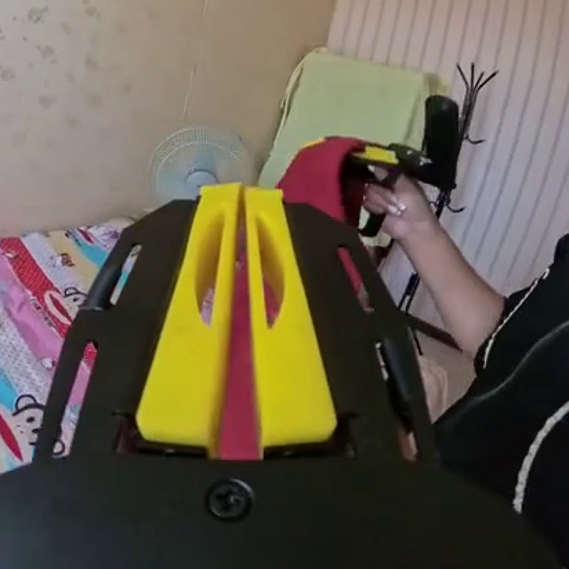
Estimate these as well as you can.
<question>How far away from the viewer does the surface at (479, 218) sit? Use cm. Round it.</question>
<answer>Maybe 284 centimetres.</answer>
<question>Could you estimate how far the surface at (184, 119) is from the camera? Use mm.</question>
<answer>That's 2257 millimetres.</answer>
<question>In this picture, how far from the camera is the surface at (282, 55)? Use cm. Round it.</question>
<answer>It's about 269 centimetres away.</answer>
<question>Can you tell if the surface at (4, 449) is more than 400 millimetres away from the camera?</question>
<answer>Yes.</answer>
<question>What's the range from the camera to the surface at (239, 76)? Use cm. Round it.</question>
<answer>246 centimetres, roughly.</answer>
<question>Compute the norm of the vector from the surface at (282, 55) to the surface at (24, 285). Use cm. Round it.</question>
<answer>I get 246 centimetres.</answer>
